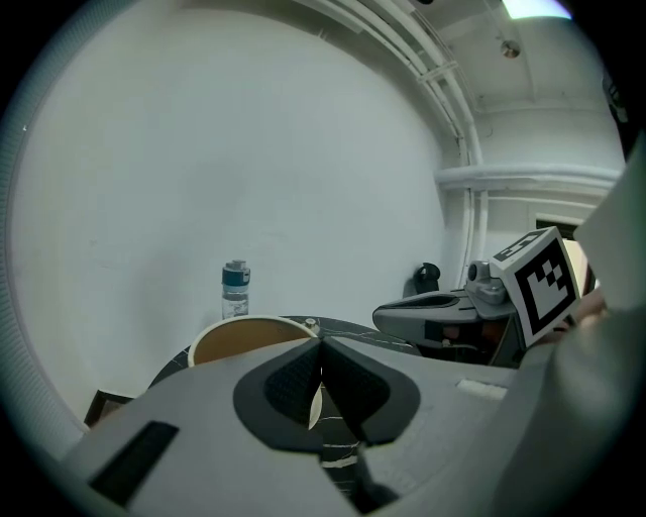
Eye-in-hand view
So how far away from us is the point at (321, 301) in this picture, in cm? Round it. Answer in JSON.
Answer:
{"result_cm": 83}
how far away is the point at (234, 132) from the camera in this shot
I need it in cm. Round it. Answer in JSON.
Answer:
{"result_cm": 46}
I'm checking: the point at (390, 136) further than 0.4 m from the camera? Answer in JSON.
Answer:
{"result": true}
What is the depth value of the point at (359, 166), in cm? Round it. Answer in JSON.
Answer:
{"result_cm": 83}
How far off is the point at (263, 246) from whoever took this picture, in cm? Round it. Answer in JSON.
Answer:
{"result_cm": 63}
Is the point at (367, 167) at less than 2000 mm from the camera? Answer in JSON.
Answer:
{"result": true}
